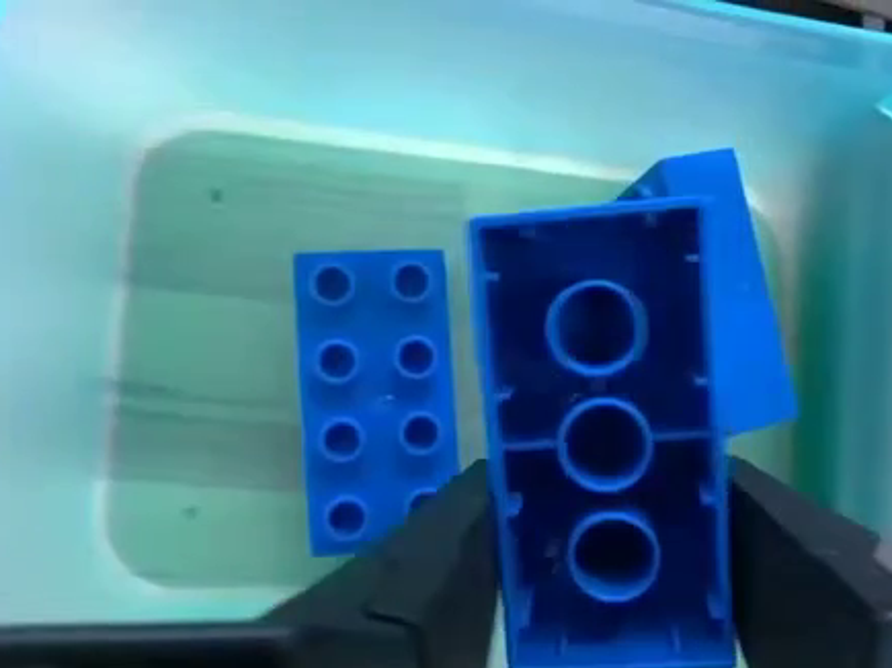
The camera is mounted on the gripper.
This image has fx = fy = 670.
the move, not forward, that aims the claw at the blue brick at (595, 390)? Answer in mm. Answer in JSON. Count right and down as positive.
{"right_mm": -4, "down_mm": -24}
